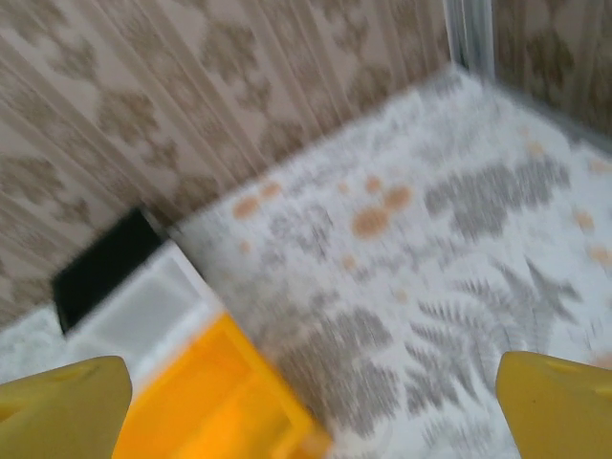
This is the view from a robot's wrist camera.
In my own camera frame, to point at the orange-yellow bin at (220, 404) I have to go down.
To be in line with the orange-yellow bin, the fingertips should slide 8.1 cm left.
